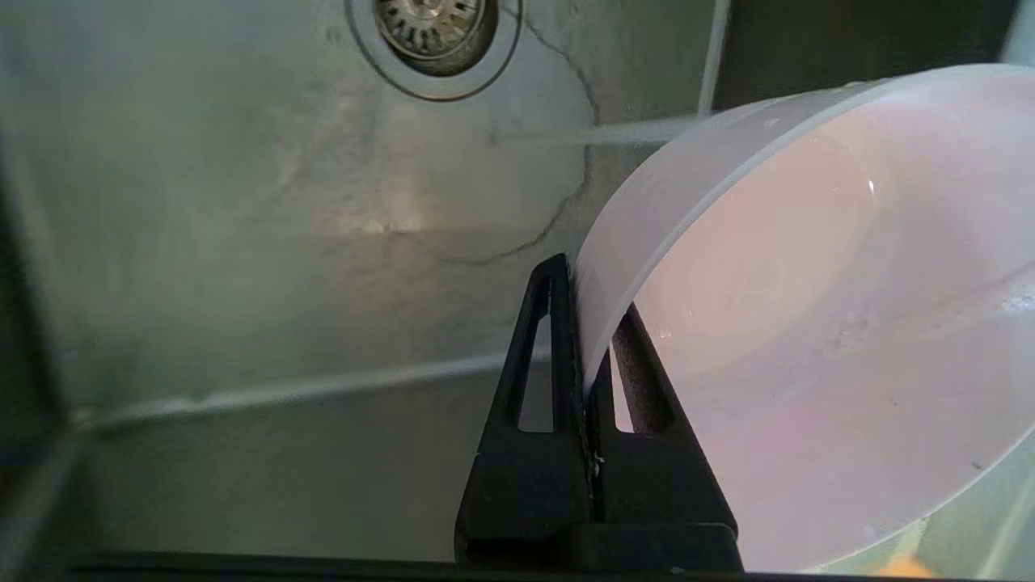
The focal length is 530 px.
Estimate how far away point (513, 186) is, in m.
0.419
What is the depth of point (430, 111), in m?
0.371
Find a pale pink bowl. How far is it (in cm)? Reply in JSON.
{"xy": [817, 323], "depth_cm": 18.4}
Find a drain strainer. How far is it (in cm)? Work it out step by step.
Pixel: (436, 28)
Opposite edges: (383, 38), (492, 38)
Size in the image = 492 - 383 = 109 px
Real size ≈ 7.4 cm
Depth = focal length × real size / size in the image = 530 × 7.4 / 109 = 36.0 cm
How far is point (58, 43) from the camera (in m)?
0.275
